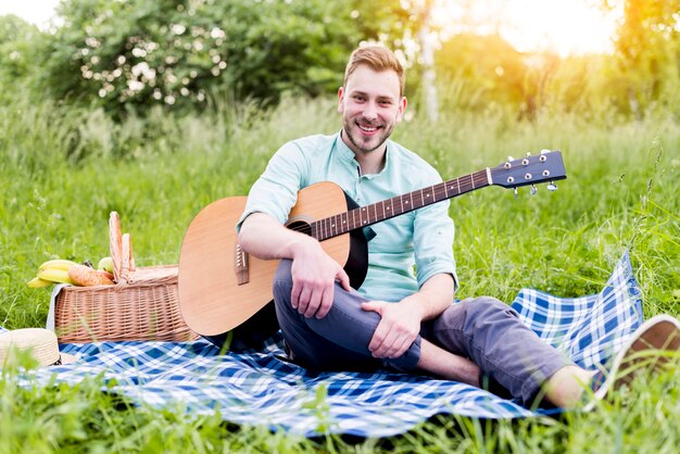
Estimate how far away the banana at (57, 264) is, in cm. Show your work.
Endpoints: (41, 264), (74, 264)
True size ~ 17.2 cm
Size in the image = 74 - 41 = 33 px
Focal length ~ 660 px
Depth = focal length * true size / size in the image = 660 * 17.2 / 33 = 344.0 cm
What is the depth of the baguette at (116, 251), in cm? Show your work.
Endpoints: (115, 211), (115, 281)
True size ~ 34.4 cm
Size in the image = 281 - 211 = 70 px
Depth = focal length * true size / size in the image = 660 * 34.4 / 70 = 324.3 cm
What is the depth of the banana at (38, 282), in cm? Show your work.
Endpoints: (27, 282), (53, 282)
True size ~ 13.4 cm
Size in the image = 53 - 27 = 26 px
Depth = focal length * true size / size in the image = 660 * 13.4 / 26 = 340.2 cm
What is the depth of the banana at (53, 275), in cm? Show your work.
Endpoints: (37, 274), (69, 277)
True size ~ 16.4 cm
Size in the image = sqrt((69 - 37)**2 + (277 - 274)**2) = 32 px
Depth = focal length * true size / size in the image = 660 * 16.4 / 32 = 338.2 cm
